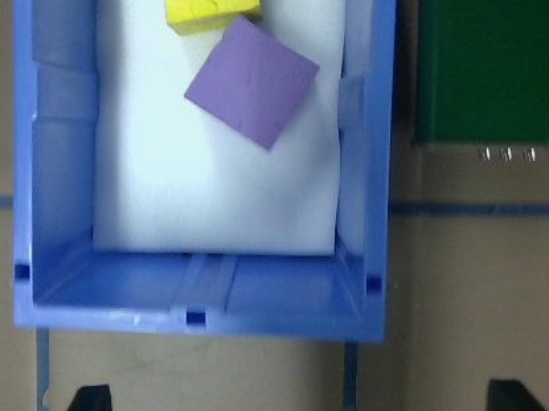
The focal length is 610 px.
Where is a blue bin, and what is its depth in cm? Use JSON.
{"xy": [72, 286], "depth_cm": 36.4}
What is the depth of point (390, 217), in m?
0.46
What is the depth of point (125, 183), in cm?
42.8
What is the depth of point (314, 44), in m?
0.42
